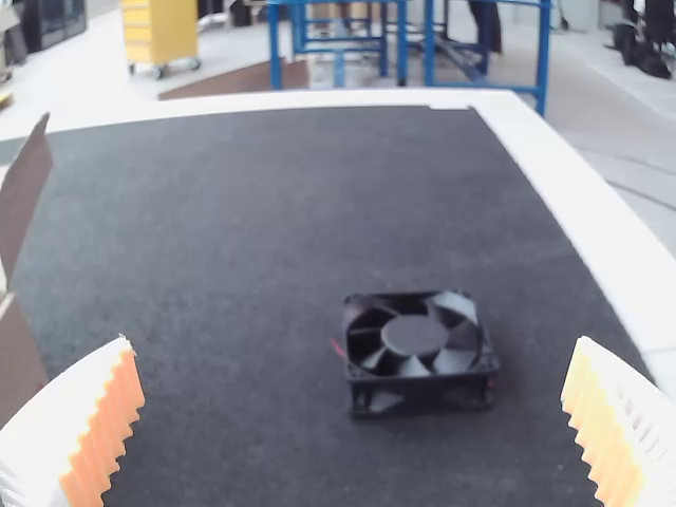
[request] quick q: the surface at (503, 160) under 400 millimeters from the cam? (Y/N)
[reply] N
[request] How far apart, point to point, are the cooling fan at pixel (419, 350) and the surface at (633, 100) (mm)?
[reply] Roughly 4962 millimeters in a straight line.
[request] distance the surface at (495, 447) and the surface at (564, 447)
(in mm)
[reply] Approximately 45 millimeters.
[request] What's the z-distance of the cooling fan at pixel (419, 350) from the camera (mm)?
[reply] I'd say 360 millimeters.
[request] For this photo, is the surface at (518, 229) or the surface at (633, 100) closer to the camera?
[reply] I'd say the surface at (518, 229).
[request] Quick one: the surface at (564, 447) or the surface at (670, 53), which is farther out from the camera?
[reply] I'd go with the surface at (670, 53).
